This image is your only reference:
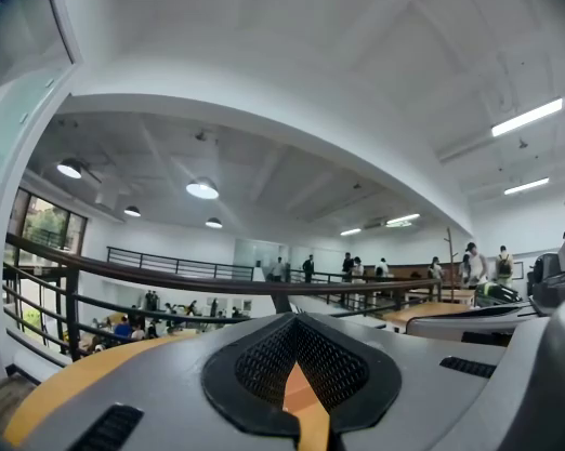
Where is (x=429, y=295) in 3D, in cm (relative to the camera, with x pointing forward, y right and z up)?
(183.5, 223.1, -106.0)

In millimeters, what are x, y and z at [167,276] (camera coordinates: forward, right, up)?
(748, -609, -260)

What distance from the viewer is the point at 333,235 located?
6.908 m

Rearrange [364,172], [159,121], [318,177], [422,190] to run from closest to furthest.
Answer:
[364,172] < [422,190] < [159,121] < [318,177]

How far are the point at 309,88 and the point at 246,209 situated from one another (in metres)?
4.807

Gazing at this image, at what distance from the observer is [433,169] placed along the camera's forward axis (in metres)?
2.294

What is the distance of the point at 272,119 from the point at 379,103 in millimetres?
2173

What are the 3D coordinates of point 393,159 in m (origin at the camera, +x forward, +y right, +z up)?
(1.675, 1.324, 0.817)

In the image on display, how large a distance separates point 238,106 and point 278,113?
31.3cm

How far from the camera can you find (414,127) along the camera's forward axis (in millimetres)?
2240

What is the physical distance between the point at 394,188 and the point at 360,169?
2.046 feet

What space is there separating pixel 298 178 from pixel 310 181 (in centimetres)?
31.1

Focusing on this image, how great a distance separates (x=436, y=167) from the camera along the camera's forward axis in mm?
2411

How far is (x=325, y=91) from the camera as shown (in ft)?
5.047

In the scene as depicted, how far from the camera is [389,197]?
4.243 m

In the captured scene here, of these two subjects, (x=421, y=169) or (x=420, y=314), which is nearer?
(x=420, y=314)

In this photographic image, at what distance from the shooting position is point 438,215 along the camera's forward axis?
223.9cm

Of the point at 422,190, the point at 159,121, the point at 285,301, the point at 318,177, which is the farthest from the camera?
the point at 318,177

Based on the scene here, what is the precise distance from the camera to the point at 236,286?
85.7 cm

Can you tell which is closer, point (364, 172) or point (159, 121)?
point (364, 172)

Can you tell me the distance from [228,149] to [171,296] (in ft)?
18.947

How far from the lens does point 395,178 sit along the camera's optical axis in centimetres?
159.1
